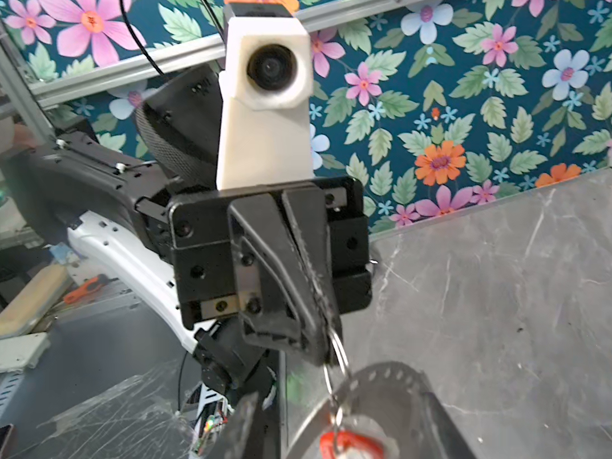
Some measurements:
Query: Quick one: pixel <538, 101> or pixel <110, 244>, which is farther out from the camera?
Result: pixel <538, 101>
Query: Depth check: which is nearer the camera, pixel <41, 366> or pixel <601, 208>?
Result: pixel <601, 208>
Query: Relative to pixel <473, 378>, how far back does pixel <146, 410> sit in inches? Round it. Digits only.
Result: 4
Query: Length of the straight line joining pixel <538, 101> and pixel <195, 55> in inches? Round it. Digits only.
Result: 25
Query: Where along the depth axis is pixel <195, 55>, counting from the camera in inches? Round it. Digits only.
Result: 23
